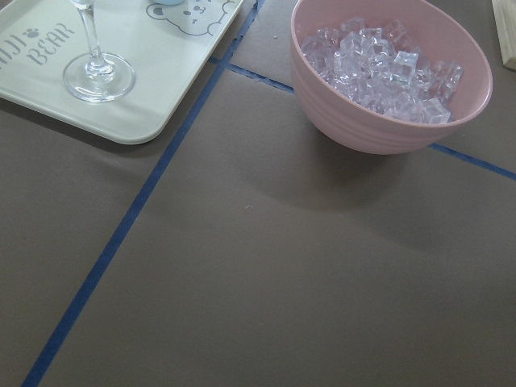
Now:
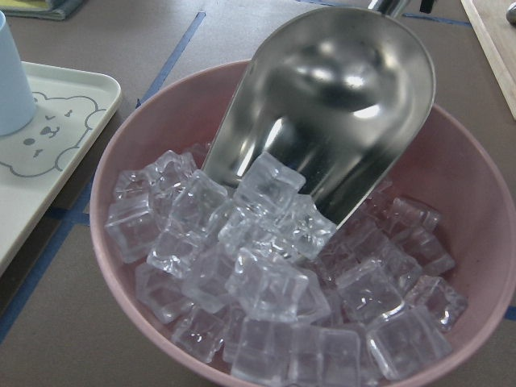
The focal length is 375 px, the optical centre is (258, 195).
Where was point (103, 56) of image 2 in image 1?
out of view
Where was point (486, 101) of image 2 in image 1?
[488, 50]
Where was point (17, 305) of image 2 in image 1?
[200, 103]
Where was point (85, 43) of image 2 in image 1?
out of view
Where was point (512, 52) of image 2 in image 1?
[513, 20]
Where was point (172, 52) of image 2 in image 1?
out of view
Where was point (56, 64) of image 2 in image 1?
out of view
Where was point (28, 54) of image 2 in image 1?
out of view
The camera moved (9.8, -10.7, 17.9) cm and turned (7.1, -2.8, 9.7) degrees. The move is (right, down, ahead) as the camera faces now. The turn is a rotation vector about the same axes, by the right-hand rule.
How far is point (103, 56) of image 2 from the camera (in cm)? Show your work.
In image 1: out of view, so can't triangulate
Depth by eye ≈ 40.4 cm
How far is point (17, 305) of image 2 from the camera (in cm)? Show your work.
In image 1: (200, 103)
Lens distortion: small
With the camera's turn undone = (200, 103) rotated by (-7.1, 2.8, -9.7) degrees = (209, 160)
Parallax in x = 209 - 17 = 192 px
Pixels from centre = 209 - 258 = -49 px
Depth = (focal length × move right - pixels from centre × move ahead) / parallax = (375 × 9.8 - (-49) × 17.9) / 192 = (3675 - (-877.1)) / 192 = 4552.1 / 192 = 23.7 cm
